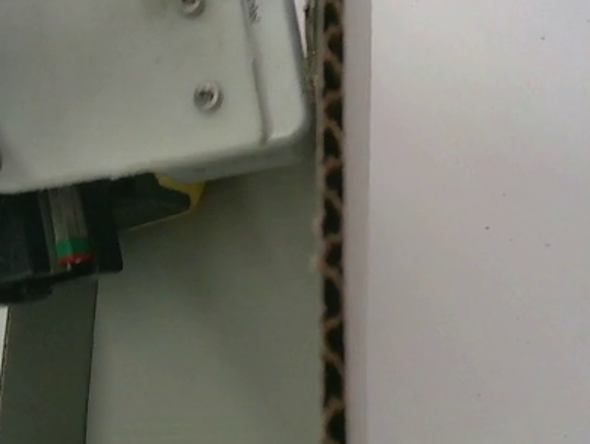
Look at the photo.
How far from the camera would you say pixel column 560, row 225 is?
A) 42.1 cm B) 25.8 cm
B

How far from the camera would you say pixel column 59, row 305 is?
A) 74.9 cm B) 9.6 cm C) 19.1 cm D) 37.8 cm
C

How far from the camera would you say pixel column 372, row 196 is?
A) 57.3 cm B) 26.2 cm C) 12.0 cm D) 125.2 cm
B

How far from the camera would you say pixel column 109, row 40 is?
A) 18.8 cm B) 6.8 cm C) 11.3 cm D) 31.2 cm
C

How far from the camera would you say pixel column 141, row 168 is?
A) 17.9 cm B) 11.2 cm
B

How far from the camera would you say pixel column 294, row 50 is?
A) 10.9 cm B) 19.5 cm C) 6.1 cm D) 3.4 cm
A

